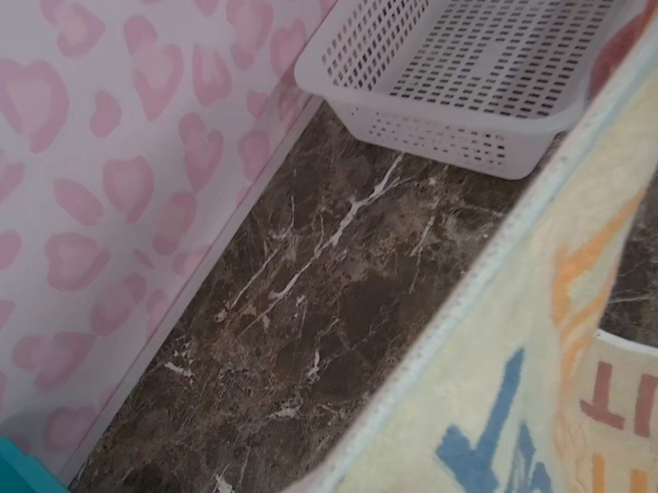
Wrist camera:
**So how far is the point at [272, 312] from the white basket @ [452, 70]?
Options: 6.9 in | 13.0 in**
13.0 in

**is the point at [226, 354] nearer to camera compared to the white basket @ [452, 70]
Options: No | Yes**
Yes

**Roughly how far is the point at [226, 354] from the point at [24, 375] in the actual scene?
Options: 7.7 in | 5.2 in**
7.7 in

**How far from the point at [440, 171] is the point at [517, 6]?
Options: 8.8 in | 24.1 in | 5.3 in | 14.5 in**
8.8 in

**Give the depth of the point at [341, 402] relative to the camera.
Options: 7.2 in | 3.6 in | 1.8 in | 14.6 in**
14.6 in

